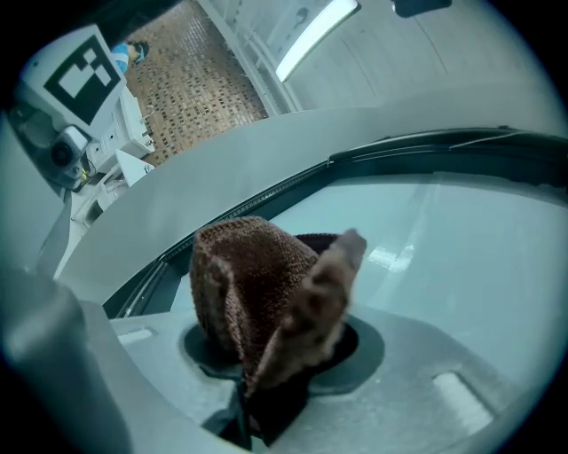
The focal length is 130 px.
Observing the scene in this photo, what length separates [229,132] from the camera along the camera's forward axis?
1.429 ft

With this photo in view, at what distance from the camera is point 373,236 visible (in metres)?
0.191

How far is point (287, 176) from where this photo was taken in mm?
575

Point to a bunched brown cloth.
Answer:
(249,284)

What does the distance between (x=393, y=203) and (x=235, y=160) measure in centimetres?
52.4

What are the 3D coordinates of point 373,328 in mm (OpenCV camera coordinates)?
(77, 89, 89)

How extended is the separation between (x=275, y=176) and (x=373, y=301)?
545 millimetres

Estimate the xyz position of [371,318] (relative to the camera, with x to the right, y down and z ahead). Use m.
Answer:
(0.079, 0.084, 0.097)

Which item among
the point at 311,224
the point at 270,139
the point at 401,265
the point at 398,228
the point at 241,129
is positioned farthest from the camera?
the point at 270,139

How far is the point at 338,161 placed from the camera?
1.702 ft

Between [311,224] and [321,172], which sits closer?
[311,224]

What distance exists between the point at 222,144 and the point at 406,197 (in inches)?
23.54

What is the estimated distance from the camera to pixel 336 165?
1.718 feet

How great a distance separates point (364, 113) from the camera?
0.749m

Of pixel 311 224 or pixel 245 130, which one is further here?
pixel 245 130

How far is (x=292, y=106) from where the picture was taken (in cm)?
155.0

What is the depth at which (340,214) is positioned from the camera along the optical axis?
0.301 m

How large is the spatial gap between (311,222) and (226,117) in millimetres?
2174
